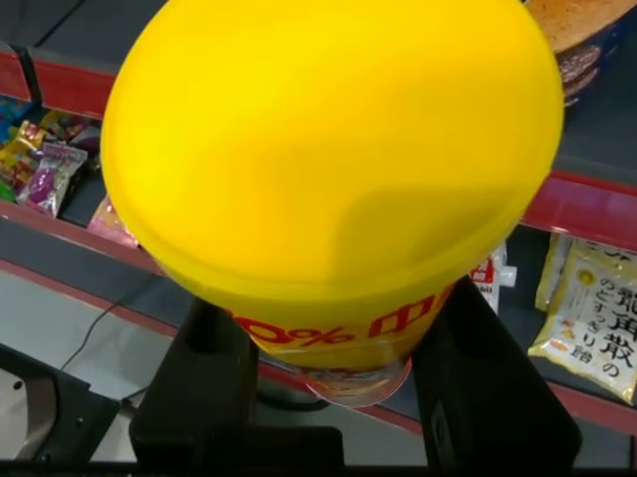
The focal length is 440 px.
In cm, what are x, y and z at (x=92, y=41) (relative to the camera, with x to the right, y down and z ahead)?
(-19.3, -16.8, 35.8)

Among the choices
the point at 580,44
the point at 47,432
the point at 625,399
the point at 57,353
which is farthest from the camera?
the point at 57,353

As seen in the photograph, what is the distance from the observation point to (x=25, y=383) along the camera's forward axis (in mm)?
347

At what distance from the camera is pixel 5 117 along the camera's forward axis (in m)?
0.894

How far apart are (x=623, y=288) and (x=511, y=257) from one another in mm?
146

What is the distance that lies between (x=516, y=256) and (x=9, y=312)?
4.262 feet

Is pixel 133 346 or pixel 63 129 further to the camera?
pixel 133 346

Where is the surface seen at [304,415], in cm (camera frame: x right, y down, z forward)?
(-3.6, 43.6, 106.4)

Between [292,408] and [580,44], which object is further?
[292,408]

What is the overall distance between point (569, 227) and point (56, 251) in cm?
128.8

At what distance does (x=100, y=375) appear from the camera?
1.138m

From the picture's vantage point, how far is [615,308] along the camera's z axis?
0.621 m

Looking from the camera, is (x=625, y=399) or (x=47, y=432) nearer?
(x=47, y=432)

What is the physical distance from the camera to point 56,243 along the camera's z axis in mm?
1202

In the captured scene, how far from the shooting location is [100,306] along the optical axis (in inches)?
44.57

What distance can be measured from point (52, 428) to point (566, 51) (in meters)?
0.426

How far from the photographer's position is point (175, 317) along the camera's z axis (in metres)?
1.089

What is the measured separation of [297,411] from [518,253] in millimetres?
653

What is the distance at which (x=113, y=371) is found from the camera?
1.139 m

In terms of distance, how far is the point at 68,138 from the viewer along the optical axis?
0.858 meters

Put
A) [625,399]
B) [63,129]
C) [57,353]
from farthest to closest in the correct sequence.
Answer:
[57,353] → [63,129] → [625,399]

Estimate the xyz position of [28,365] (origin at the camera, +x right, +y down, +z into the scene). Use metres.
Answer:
(-0.252, 0.110, 0.361)

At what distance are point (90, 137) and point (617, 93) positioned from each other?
87.1 centimetres
